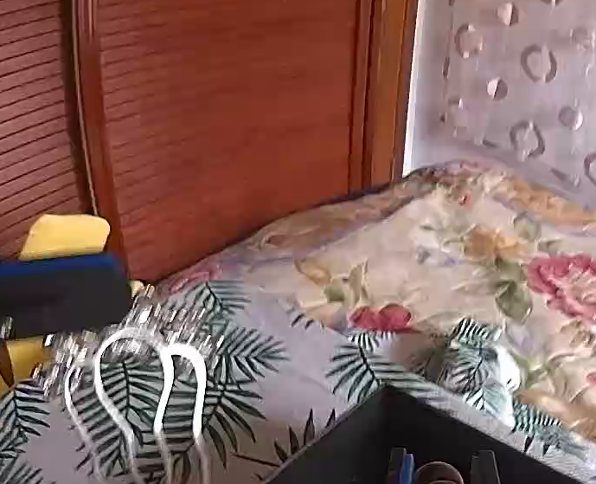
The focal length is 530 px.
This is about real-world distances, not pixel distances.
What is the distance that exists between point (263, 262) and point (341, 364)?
0.595 meters

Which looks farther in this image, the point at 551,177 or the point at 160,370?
the point at 551,177

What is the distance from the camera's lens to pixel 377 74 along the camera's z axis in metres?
1.333

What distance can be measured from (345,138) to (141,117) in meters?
0.584

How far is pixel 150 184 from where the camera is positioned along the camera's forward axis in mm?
1000

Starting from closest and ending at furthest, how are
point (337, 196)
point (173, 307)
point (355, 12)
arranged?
1. point (173, 307)
2. point (355, 12)
3. point (337, 196)

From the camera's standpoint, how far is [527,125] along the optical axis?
1.969 m

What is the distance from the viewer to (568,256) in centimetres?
107.8

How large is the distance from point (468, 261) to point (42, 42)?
920 mm

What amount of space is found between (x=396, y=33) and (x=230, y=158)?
51.74 inches

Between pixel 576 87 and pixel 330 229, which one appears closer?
pixel 330 229

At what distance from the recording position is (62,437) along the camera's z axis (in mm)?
339

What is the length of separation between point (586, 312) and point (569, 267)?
168 mm

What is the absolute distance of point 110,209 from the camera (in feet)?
3.106

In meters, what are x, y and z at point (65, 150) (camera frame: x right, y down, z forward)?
(-0.423, -0.174, 0.884)

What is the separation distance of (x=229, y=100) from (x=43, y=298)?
986mm

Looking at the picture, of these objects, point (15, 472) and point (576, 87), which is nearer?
point (15, 472)

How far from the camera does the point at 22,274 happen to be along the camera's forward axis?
0.136m

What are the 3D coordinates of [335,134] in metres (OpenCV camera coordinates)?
(0.084, -0.269, 1.324)

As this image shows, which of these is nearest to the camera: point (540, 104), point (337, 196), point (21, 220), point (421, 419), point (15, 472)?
point (421, 419)

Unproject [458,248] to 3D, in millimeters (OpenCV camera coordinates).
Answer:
(338, 10, 1097)

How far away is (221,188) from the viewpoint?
113.2 cm

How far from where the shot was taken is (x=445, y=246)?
109.8 cm
